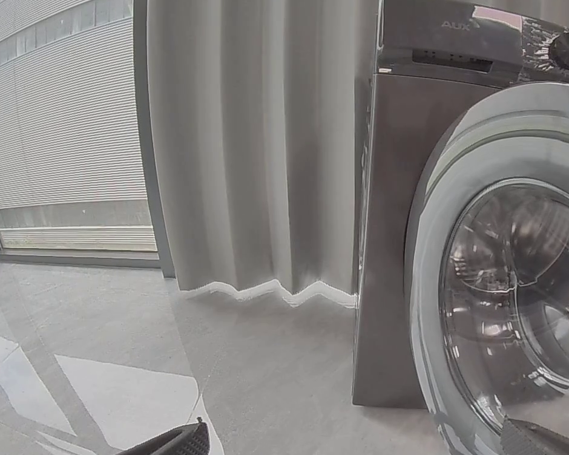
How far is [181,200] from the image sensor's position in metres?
1.140

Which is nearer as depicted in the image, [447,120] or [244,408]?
[447,120]

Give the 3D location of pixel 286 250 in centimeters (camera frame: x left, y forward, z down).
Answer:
(-0.6, 113.4, 8.3)

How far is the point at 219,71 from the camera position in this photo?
37.57 inches

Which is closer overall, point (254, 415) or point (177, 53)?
point (254, 415)

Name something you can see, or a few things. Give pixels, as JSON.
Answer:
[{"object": "window", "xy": [48, 45]}]

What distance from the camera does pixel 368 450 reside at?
56.6 cm

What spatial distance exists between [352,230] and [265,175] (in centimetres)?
35.5

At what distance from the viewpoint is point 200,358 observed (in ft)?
2.947

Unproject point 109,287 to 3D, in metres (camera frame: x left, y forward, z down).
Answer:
(0.787, 1.337, 0.244)

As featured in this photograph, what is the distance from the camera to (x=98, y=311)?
1.159 m

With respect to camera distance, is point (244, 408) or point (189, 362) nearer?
point (244, 408)

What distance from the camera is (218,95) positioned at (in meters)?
0.984

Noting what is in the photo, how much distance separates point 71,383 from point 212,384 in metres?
0.446

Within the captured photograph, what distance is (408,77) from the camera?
0.418m

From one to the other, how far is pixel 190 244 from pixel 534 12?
1.414m

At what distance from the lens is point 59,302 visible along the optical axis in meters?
1.226

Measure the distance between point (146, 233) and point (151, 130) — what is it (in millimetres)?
540
